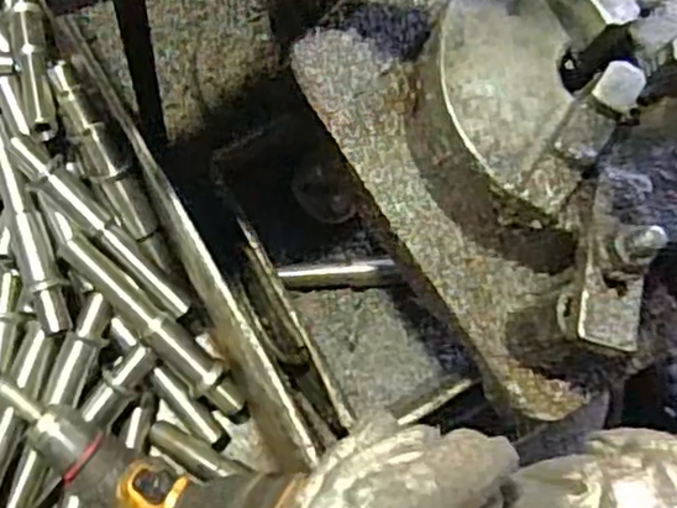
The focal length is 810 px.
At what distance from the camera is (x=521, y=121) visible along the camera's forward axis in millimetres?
460

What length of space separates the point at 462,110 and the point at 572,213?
78 millimetres

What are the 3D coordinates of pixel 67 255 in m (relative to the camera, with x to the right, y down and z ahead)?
(-0.200, 0.001, 0.575)

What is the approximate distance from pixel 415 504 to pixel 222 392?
0.331 meters

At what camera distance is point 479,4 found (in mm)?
476

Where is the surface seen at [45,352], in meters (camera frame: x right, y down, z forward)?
(-0.222, 0.074, 0.595)

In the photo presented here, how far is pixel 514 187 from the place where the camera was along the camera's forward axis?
1.451 ft

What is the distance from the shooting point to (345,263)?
29.67 inches

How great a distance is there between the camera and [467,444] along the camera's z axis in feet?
1.083

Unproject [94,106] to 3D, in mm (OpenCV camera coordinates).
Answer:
(-186, -112, 585)

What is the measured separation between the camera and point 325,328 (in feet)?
2.519

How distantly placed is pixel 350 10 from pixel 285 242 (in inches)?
11.12

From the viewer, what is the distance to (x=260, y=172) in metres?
0.762

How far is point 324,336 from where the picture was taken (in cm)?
76.5

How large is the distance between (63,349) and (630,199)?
395 millimetres

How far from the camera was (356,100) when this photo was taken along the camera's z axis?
1.735ft
